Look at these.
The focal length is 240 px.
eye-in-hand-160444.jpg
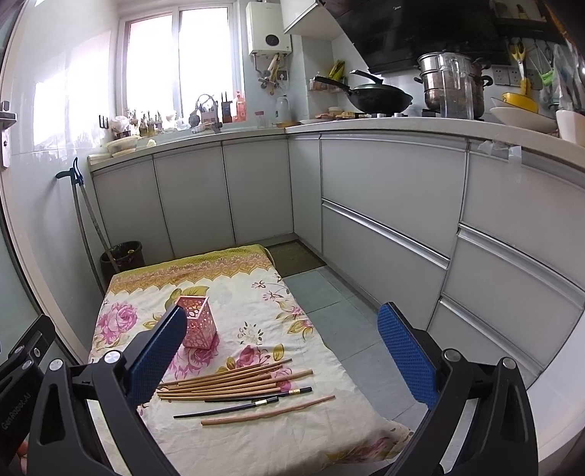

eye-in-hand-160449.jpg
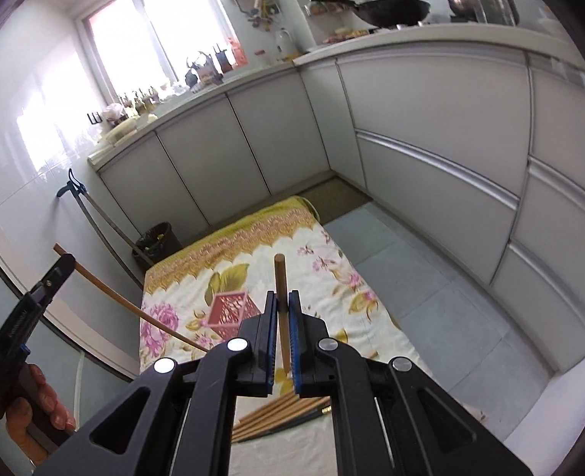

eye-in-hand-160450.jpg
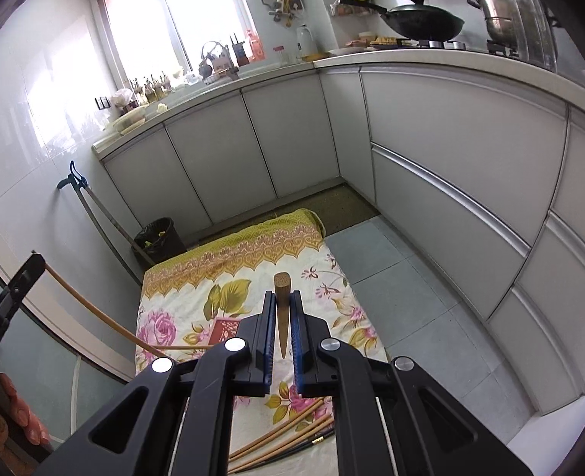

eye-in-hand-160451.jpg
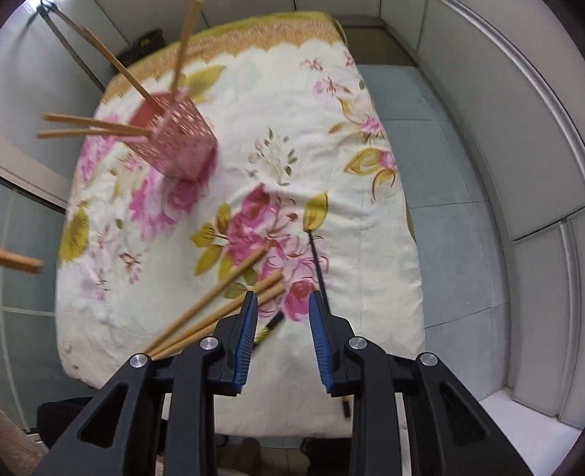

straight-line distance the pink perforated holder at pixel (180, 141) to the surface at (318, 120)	17.2 cm
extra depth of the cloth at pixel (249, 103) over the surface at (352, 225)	7.1 cm
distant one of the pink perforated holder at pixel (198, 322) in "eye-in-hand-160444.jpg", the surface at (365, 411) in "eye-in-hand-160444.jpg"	The pink perforated holder at pixel (198, 322) in "eye-in-hand-160444.jpg"
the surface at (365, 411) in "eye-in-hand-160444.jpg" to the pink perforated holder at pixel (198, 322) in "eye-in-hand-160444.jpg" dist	36.3 cm
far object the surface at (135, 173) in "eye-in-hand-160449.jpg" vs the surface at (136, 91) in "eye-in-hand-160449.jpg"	The surface at (136, 91) in "eye-in-hand-160449.jpg"
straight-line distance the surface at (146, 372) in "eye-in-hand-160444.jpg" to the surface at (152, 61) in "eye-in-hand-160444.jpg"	229.6 cm
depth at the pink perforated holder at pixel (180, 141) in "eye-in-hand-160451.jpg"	22.6 cm
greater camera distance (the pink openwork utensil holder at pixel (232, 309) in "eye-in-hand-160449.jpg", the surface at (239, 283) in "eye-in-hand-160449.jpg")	The surface at (239, 283) in "eye-in-hand-160449.jpg"
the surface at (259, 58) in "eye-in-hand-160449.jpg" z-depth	132.5 cm
